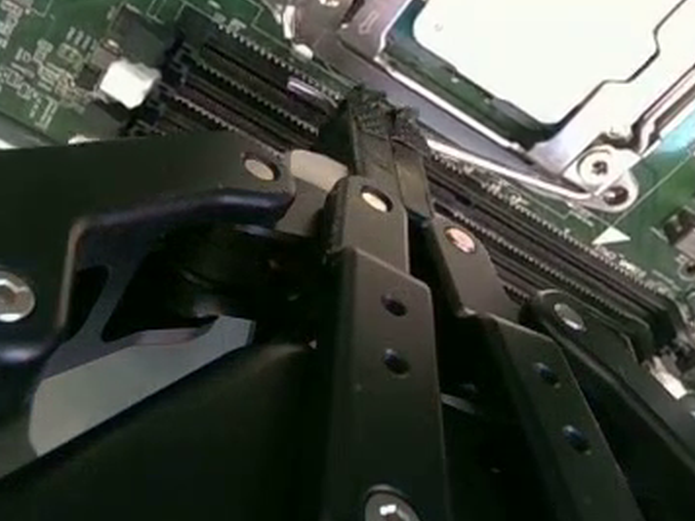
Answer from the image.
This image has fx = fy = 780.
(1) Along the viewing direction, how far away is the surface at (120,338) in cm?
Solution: 10.0 cm
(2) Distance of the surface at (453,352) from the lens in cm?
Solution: 10.6 cm
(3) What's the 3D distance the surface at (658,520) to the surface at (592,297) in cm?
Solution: 10.3 cm
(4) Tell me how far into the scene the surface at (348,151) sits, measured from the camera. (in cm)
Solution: 13.8 cm
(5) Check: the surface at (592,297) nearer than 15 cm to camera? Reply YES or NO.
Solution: NO
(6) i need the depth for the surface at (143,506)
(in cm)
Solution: 6.3 cm
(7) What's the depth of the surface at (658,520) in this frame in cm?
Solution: 10.1 cm
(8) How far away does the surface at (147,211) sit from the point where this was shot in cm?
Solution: 9.1 cm
